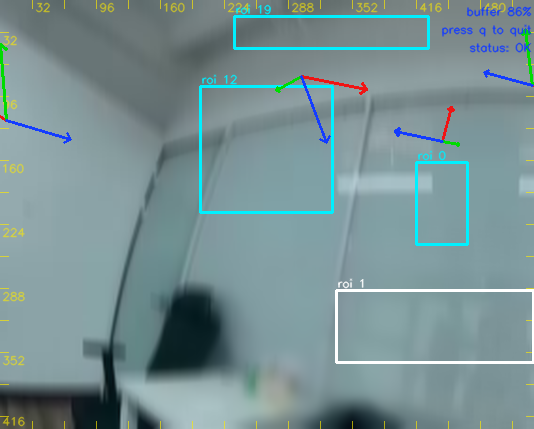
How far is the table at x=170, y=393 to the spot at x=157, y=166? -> 2.34m
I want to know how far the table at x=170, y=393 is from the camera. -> 0.94m
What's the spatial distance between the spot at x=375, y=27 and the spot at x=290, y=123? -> 1.00m
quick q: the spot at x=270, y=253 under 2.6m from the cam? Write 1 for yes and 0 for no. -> 1
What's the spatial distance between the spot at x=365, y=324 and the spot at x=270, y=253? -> 0.69m
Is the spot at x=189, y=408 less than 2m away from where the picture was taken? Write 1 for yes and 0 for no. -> 1
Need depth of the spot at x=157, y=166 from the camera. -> 2.88m
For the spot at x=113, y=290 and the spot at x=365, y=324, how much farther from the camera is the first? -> 1.35m
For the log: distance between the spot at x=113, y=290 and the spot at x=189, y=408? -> 2.00m
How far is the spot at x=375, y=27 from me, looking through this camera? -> 1.92m
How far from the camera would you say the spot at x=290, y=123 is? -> 1.96m
